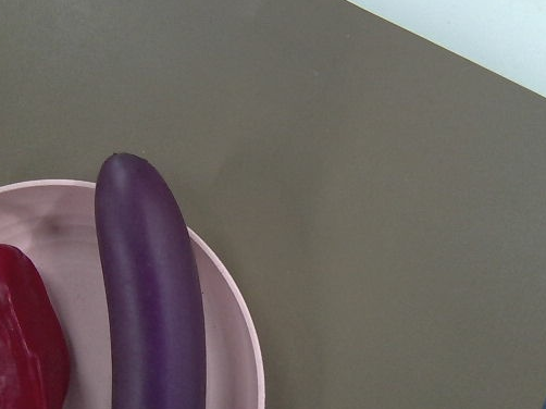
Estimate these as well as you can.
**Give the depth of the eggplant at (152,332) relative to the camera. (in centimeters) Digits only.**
20.0

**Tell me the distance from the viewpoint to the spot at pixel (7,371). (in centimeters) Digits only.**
21.6

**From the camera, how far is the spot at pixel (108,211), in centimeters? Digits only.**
21.0

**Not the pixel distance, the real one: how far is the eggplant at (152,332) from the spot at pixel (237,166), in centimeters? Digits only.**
10.5

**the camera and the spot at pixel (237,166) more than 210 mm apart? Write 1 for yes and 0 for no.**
1

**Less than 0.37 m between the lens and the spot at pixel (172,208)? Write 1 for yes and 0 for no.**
1

